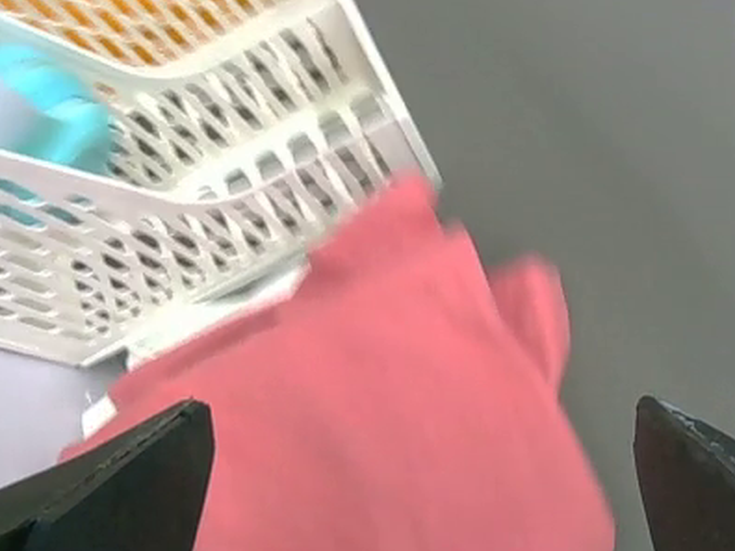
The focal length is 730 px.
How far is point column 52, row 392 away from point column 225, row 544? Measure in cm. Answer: about 17 centimeters
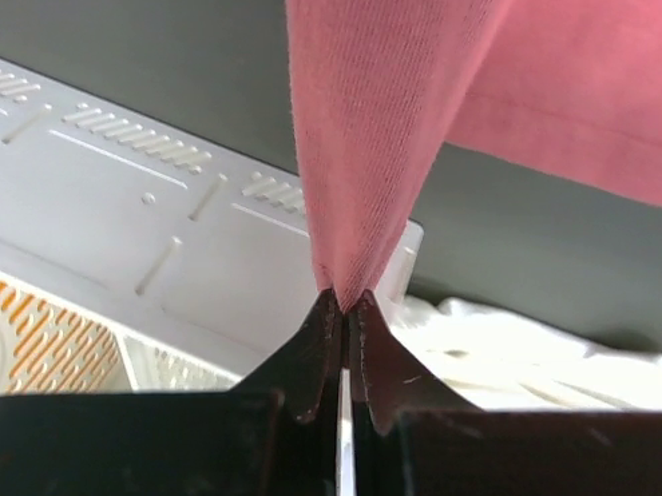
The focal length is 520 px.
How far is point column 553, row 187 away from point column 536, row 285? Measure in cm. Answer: about 5 centimeters
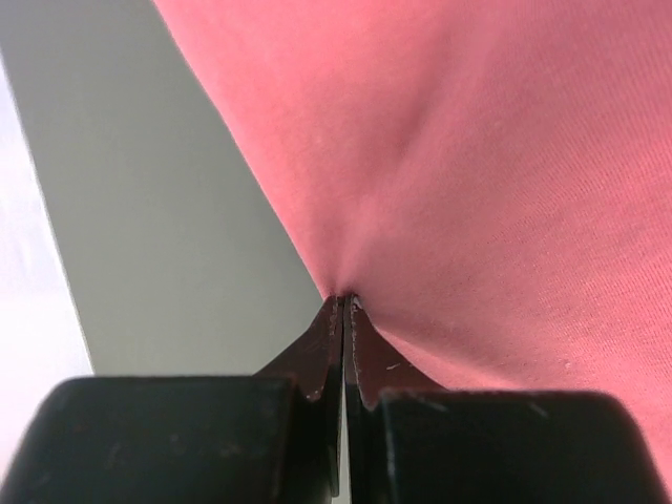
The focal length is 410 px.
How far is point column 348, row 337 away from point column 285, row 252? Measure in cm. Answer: about 6 centimeters
